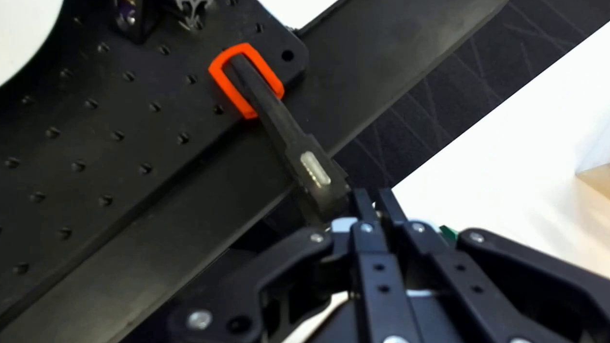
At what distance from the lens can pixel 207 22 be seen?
0.701 feet

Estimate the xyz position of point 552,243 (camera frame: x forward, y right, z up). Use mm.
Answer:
(346, 241, -70)

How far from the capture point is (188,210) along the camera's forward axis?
0.200 metres

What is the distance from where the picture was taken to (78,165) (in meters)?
0.191

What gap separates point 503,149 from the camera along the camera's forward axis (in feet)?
1.217

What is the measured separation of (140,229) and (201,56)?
4.13 inches

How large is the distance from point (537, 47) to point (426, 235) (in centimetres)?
156.9

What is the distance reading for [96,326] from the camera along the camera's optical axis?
18.3 cm

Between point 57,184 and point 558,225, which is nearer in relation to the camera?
point 57,184

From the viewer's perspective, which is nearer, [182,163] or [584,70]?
[182,163]

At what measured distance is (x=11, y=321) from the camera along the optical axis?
18.1cm

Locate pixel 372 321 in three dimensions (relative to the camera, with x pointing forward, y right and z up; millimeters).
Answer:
(75, 14, -32)

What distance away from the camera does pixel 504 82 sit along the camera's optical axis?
1.309m

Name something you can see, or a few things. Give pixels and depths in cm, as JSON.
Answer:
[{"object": "clamp", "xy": [288, 128], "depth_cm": 16.6}]

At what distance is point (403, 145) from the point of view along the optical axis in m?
1.232

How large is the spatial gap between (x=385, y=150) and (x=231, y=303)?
1.180m

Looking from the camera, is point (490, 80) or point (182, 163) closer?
point (182, 163)

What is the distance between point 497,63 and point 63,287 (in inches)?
59.07
